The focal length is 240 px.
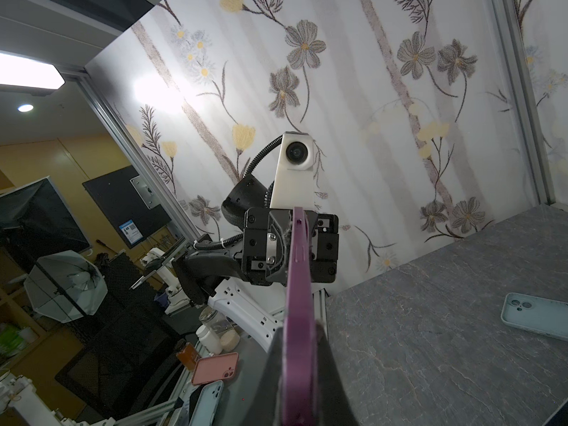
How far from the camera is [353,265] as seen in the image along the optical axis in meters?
0.833

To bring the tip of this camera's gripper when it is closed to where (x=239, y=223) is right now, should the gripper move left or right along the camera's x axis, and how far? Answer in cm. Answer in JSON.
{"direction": "left", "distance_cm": 6.7}

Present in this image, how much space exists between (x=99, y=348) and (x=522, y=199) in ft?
6.361

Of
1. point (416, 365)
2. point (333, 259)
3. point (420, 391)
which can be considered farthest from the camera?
point (416, 365)

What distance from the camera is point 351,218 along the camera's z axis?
0.779 meters

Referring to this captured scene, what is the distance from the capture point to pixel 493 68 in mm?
585

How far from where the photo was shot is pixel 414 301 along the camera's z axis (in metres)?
0.631

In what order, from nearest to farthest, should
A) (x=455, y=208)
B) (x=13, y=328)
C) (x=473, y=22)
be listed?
(x=473, y=22)
(x=455, y=208)
(x=13, y=328)

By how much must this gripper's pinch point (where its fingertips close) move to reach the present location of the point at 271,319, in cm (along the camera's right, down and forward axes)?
(-3.1, 17.2, 44.7)

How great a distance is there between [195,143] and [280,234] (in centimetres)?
61.9

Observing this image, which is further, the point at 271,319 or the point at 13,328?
the point at 13,328

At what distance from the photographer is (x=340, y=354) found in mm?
629

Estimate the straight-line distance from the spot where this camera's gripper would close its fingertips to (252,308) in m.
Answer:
0.471

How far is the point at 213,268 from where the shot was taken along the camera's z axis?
452 mm

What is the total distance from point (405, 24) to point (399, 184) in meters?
0.398

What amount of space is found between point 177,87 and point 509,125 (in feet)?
3.085

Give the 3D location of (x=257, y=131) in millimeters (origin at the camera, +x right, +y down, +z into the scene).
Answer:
(-74, -228, 712)

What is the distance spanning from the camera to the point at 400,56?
605 mm

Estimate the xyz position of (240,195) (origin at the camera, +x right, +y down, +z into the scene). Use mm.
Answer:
(-57, -22, 330)

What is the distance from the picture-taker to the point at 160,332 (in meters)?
1.607

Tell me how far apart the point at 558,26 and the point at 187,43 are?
2.809 ft

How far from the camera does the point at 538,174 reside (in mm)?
643

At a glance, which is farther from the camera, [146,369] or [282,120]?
[146,369]

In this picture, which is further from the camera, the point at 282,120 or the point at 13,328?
the point at 13,328

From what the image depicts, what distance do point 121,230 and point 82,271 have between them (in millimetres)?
2815

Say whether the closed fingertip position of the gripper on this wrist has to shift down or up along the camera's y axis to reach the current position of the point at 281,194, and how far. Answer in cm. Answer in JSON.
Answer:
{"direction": "up", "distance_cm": 6.6}

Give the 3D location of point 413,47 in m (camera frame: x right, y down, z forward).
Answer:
(0.339, -0.404, 0.594)
